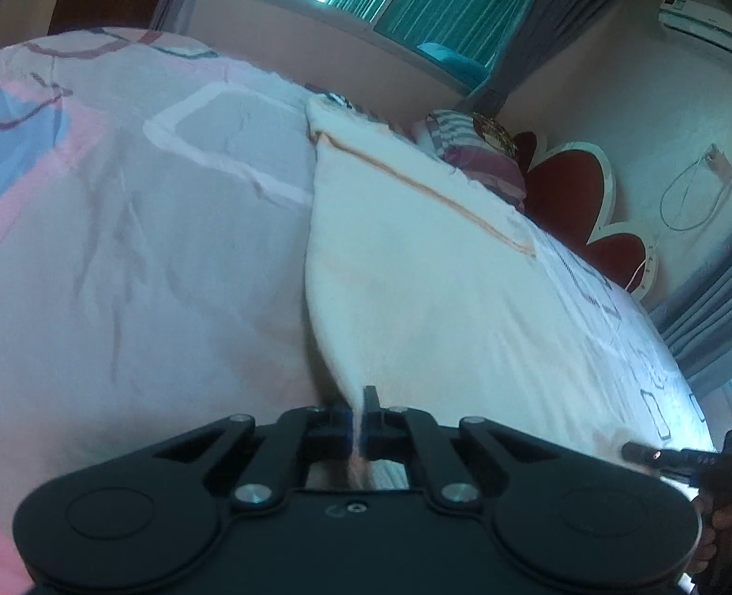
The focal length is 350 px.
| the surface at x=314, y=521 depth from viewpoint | 52 mm |
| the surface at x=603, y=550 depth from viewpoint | 37 mm |
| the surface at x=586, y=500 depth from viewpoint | 50 mm |
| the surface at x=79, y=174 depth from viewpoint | 121 mm |
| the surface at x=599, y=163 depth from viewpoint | 1374 mm |
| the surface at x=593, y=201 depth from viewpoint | 1385 mm |
